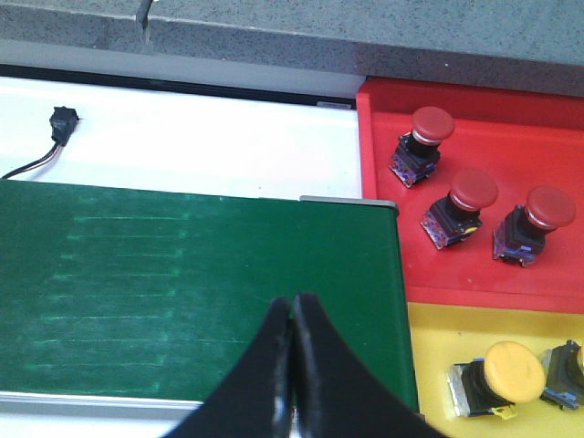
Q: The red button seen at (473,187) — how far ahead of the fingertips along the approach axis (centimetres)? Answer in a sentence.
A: In the pointing direction, the distance still to close between the jaws and the red button seen at (473,187) is 24.5 centimetres.
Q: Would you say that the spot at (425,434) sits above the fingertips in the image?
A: No.
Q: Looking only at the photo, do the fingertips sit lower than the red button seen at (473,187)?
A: Yes.
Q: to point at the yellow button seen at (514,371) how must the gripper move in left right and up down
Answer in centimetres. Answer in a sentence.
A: Aiming the tool tip at the yellow button seen at (514,371) without moving forward requires 13.6 centimetres to the right and 12.4 centimetres down.
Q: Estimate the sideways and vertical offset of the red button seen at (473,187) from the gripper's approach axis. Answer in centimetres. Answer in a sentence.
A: In the gripper's own frame, pointing the fingers straight at the red button seen at (473,187) calls for a shift of 14.1 centimetres to the right and 3.9 centimetres down.
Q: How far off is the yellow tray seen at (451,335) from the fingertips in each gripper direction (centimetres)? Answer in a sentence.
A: To touch the yellow tray, the robot must shift its gripper 12.8 centimetres to the right, 15.7 centimetres down and 21.4 centimetres forward.
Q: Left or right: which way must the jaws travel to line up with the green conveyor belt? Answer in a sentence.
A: In this image, the green conveyor belt sits on the gripper's left.
